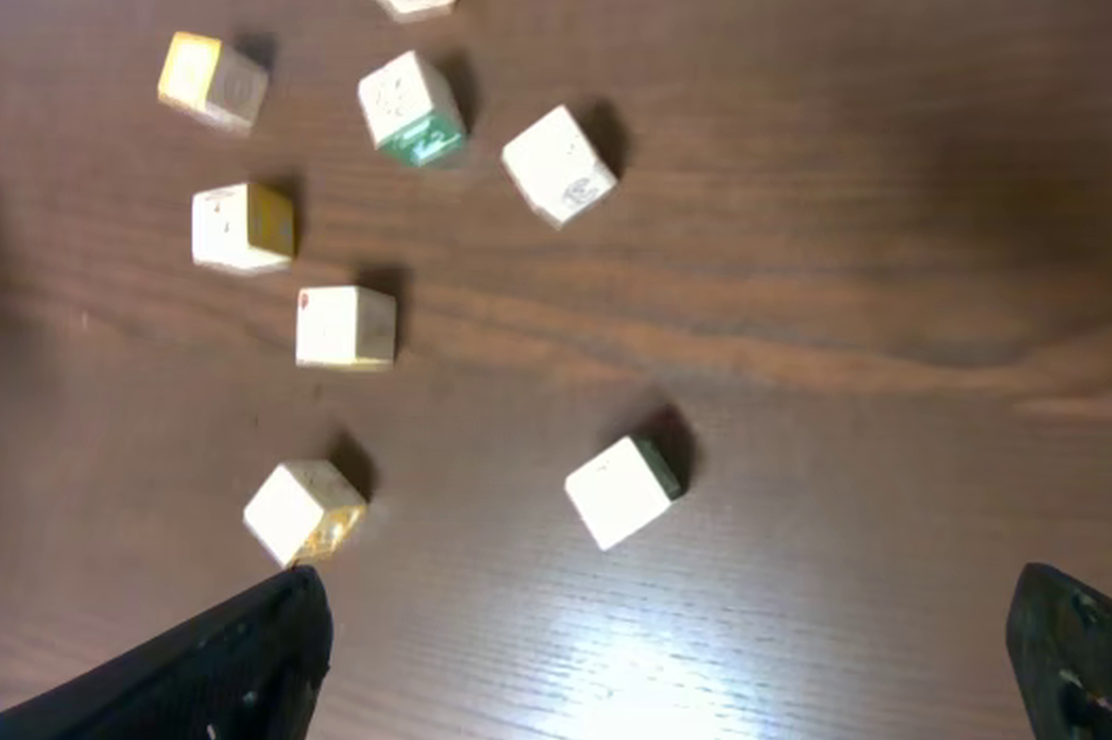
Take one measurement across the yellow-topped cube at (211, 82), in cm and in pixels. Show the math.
Real span ≈ 3.5 cm
Edges: (197, 115), (228, 48)
Span in pixels = sqrt((228 - 197)^2 + (115 - 48)^2) = 74 px
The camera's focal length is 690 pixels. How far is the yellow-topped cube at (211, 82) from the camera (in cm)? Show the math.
Distance from the camera = focal length * real span / span in pixels = 690 * 3.5 / 74 = 32.6 cm
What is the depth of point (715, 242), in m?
0.281
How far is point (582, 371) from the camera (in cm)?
29.0
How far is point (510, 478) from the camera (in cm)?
29.5
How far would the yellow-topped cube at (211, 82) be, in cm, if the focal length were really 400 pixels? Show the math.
Distance from the camera = focal length * real span / span in pixels = 400 * 3.5 / 74 = 18.9 cm
